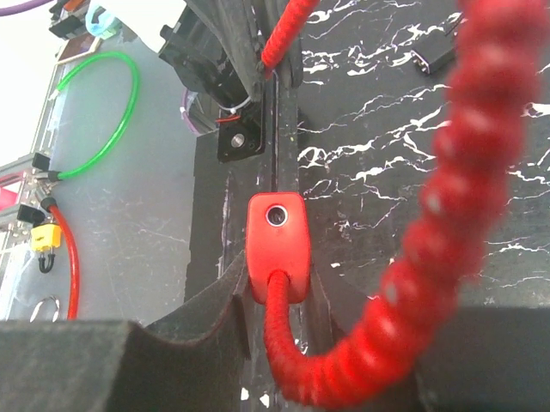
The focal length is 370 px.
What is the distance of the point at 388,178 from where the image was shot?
0.380 meters

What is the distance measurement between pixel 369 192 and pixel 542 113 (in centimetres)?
16.9

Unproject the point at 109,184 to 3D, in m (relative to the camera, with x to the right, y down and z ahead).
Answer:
(-0.270, -0.036, 0.616)

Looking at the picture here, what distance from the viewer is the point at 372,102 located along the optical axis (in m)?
0.420

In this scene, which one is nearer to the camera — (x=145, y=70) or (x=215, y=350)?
(x=215, y=350)

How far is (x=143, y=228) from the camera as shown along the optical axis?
21.12 inches

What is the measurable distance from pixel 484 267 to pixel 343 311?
281 mm

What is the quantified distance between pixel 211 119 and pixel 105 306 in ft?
0.995

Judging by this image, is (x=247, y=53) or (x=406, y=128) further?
(x=406, y=128)

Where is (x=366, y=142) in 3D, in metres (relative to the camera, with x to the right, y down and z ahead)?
(0.101, -0.070, 0.407)

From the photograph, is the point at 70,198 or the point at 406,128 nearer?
the point at 406,128

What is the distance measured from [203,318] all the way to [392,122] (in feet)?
1.195

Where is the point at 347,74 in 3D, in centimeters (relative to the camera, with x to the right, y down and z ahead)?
(8.9, -16.0, 45.1)

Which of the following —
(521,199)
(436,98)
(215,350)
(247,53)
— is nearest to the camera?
(215,350)

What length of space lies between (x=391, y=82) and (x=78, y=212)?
0.529 meters

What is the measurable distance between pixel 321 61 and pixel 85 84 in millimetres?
542

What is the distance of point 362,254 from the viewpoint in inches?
14.42

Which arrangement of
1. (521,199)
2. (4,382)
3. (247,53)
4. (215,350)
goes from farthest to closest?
(521,199) → (247,53) → (215,350) → (4,382)

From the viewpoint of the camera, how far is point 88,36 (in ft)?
2.763

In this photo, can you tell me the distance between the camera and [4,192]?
770 millimetres

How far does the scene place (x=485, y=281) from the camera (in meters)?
0.304

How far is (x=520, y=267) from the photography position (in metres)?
0.296

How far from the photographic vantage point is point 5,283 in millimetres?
673
